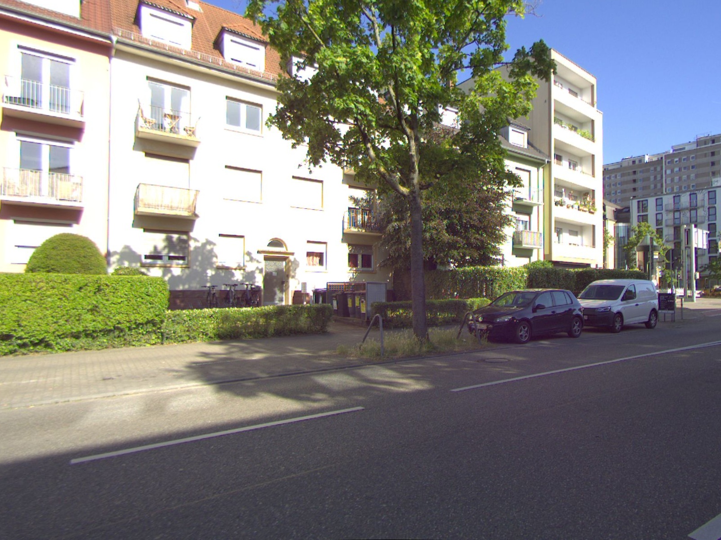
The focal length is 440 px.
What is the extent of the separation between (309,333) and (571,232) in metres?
29.5

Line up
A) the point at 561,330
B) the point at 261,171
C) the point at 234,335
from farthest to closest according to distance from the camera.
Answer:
the point at 261,171 → the point at 561,330 → the point at 234,335

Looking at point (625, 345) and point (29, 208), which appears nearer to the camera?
point (625, 345)

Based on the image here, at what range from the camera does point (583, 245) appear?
3428 centimetres

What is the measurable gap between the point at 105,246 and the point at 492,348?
14.8 metres

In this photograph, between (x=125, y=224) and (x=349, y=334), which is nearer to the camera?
(x=349, y=334)

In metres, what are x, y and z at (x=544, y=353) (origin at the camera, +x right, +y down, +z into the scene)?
(4.14, 1.79, 9.67)

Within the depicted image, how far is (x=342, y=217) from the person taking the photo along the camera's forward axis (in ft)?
76.0

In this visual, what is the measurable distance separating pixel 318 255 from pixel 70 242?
35.5ft

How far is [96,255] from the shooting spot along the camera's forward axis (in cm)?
1576

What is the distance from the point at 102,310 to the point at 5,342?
72.7 inches

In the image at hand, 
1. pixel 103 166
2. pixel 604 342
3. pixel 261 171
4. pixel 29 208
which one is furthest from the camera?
pixel 261 171

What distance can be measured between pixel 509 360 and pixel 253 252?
14.6 m

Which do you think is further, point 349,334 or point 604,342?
point 349,334

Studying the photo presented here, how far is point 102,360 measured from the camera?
30.7 ft

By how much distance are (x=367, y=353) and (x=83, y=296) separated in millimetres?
6615

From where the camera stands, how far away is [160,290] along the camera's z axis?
1148cm

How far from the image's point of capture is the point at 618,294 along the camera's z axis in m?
15.1

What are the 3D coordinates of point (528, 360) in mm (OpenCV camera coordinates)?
(3310, 1720, 8505)

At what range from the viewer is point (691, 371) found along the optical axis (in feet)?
22.7

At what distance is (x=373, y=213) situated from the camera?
24.2 metres

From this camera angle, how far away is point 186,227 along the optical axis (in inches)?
757

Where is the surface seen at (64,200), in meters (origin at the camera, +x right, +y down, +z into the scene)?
(-10.31, -2.35, 16.35)
